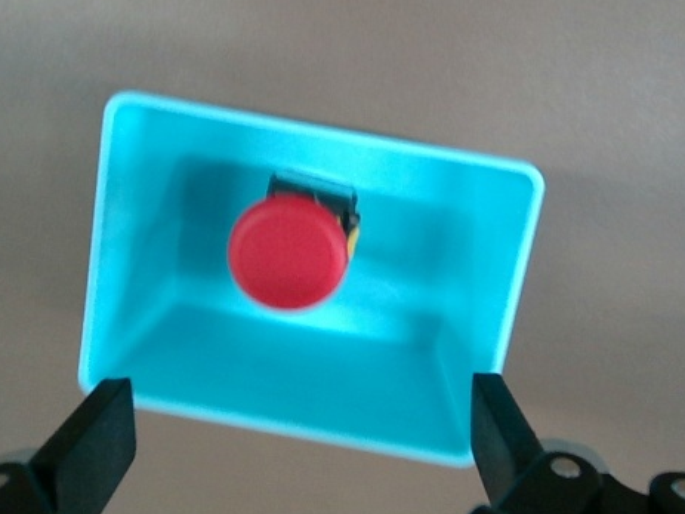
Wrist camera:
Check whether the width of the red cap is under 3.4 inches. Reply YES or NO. YES
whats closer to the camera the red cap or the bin the red cap
